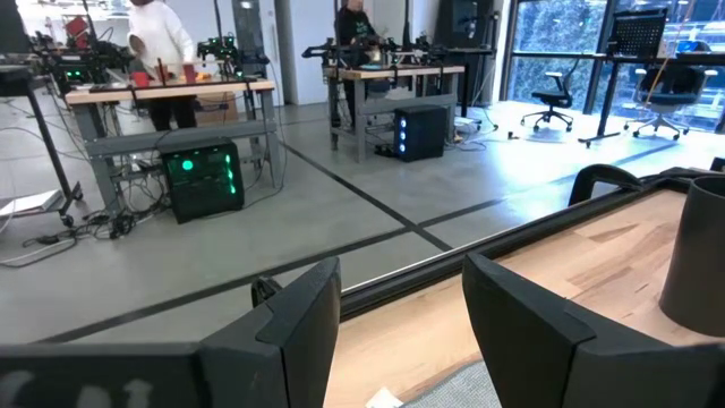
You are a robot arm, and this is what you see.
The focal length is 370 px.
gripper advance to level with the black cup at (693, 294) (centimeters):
19.3
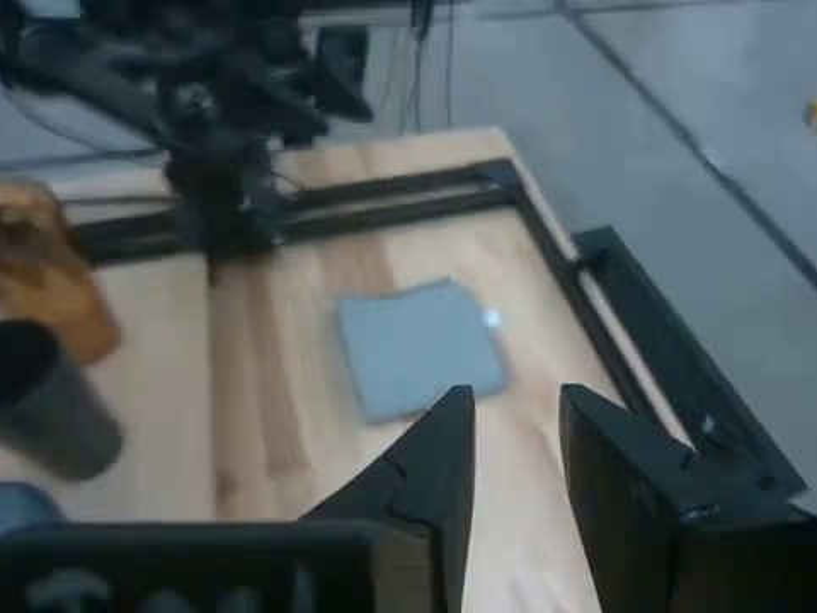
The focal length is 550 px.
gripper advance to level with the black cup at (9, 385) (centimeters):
23.3
